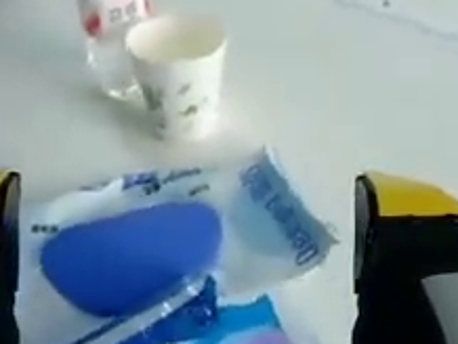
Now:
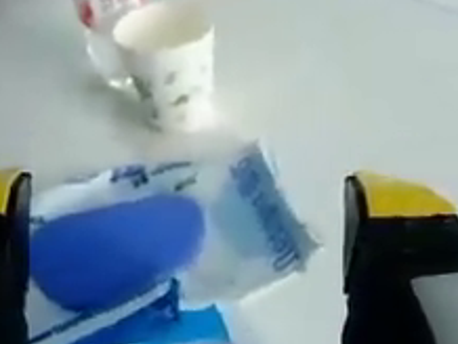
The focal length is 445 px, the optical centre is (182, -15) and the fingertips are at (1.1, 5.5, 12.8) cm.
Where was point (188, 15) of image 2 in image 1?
[200, 28]
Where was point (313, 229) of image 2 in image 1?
[332, 226]
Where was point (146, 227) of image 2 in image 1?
[164, 232]
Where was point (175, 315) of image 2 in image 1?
[213, 312]
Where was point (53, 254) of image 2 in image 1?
[71, 260]
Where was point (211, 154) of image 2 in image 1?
[219, 161]
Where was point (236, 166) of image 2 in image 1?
[246, 173]
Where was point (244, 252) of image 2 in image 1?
[264, 252]
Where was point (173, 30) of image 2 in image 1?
[187, 42]
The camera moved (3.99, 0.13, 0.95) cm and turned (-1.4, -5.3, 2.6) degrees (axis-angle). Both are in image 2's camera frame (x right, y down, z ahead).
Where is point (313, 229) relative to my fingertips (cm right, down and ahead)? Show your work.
Same point in image 1: (332, 226)
Lens distortion: too large to triangulate
Estimated depth: about 19.0 cm
Right of the camera: about 6.5 cm
Down from the camera: about 12.2 cm
From the fingertips = (right, down, depth) - fingertips = (6.5, 12.2, 19.0) - (1.1, 5.5, 12.8) = (5.4, 6.7, 6.2) cm
Between the fingers? no
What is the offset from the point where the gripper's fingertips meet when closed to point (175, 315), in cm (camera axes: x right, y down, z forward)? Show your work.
Same point in image 1: (213, 312)
Lens distortion: too large to triangulate
Estimated depth: about 15.1 cm
Right of the camera: about -0.3 cm
Down from the camera: about 14.1 cm
From the fingertips = (right, down, depth) - fingertips = (-0.3, 14.1, 15.1) - (1.1, 5.5, 12.8) = (-1.4, 8.6, 2.3) cm
Between the fingers? no
